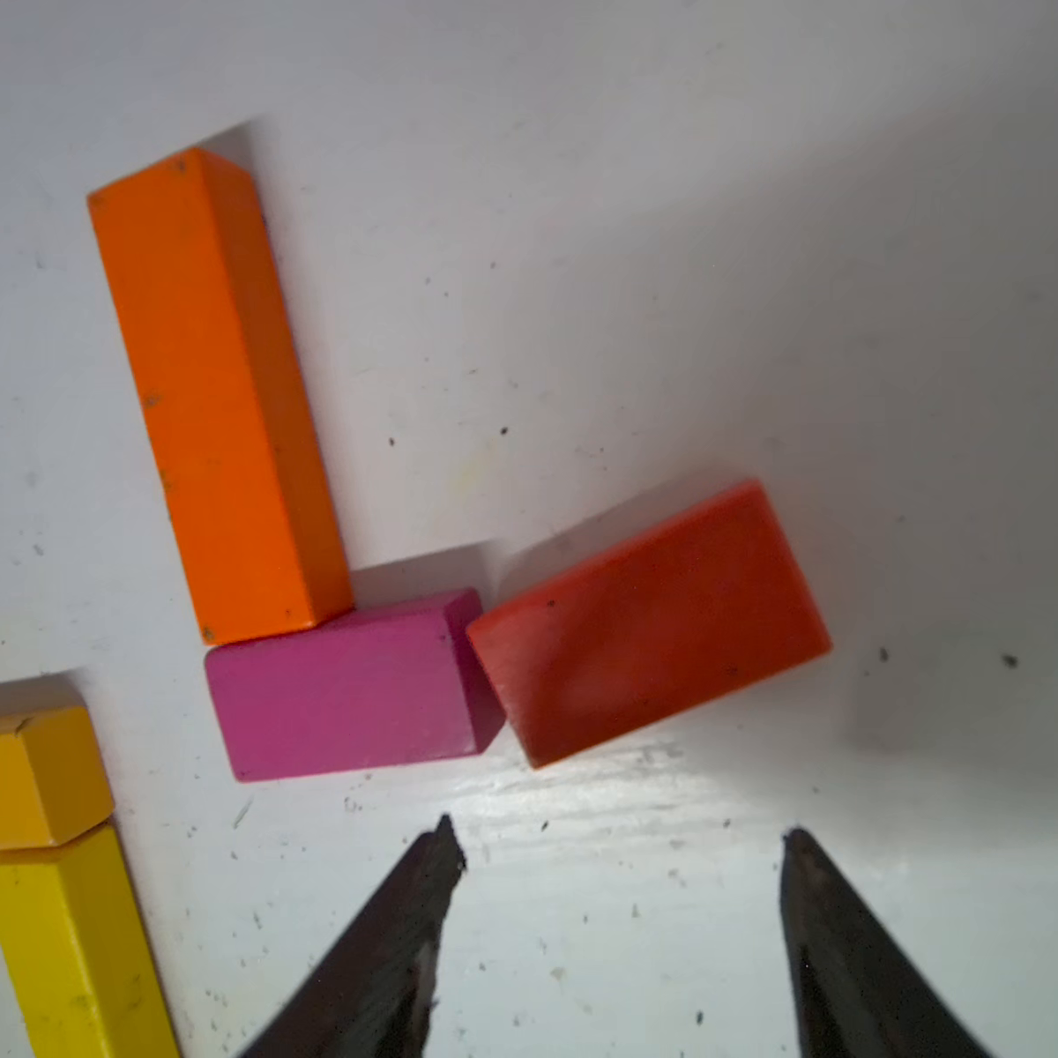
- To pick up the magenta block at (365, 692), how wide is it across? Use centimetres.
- about 3.0cm
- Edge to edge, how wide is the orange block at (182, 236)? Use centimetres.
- about 3.2cm
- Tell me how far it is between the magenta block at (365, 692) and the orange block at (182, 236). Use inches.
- about 3.5in
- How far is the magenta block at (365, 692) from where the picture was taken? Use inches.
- about 4.7in
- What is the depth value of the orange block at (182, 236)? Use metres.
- about 0.114m
